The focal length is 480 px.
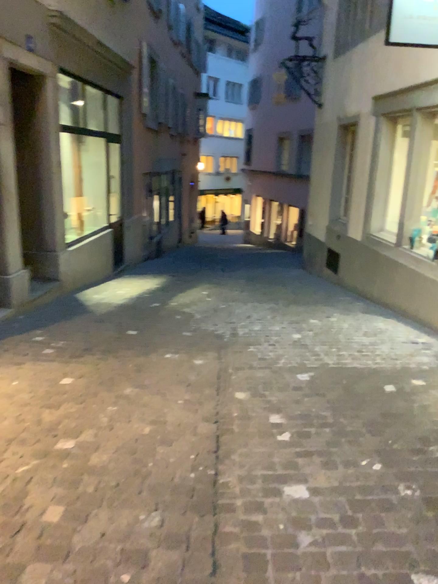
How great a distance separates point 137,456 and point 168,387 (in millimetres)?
934

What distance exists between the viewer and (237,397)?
10.6 ft

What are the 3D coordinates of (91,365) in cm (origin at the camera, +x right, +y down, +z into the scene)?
(-96, 60, 366)

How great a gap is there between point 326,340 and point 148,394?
2105 mm

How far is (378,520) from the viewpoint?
77.9 inches

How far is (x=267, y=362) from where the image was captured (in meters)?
3.96

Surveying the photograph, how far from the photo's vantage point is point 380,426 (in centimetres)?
282

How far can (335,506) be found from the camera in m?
2.07

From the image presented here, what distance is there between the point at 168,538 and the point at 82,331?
301 centimetres

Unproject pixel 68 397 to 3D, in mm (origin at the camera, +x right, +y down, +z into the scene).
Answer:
(-946, 704, 3051)

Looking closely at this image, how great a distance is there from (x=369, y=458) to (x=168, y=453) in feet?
3.36

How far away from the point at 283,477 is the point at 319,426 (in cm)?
61

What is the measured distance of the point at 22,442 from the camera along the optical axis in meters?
2.46

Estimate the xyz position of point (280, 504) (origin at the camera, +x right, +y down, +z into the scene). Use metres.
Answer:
(0.27, 0.95, 2.09)

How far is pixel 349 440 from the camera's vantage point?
105 inches

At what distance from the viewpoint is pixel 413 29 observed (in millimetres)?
4258

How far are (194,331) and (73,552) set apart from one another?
3205mm

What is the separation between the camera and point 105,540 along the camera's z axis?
181cm
